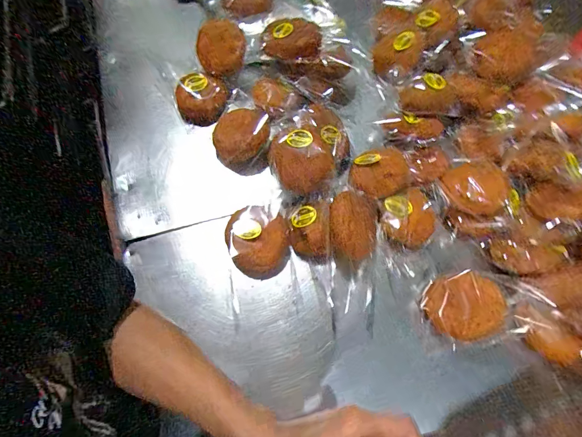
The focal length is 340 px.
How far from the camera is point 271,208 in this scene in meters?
0.52

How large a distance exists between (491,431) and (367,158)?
0.41 metres

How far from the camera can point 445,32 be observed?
63.2 cm

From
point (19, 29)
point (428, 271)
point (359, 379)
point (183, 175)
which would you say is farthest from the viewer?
point (19, 29)

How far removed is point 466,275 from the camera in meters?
0.47

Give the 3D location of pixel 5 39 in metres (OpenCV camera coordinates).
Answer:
(-0.551, -0.345, 0.657)

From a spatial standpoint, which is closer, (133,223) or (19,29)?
(133,223)

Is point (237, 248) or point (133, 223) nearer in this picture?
point (237, 248)

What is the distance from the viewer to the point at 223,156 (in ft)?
1.89

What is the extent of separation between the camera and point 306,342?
1.556 feet

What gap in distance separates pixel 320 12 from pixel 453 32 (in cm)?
25.2

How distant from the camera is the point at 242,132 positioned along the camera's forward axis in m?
0.55

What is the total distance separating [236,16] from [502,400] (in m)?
0.77

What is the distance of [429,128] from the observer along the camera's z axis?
21.80 inches

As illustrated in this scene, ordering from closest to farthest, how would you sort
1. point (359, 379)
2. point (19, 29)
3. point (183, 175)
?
point (359, 379) < point (183, 175) < point (19, 29)

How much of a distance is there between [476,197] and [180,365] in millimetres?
471

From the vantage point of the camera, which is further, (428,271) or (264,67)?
(264,67)

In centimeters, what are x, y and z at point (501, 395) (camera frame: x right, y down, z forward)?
(28.8, 24.2, 46.6)

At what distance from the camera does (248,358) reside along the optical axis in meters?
0.46

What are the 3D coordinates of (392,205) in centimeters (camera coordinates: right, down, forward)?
(15.4, -2.0, 51.6)

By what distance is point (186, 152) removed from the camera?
0.59 meters

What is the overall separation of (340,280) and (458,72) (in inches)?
17.09

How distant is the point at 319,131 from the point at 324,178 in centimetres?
8.4
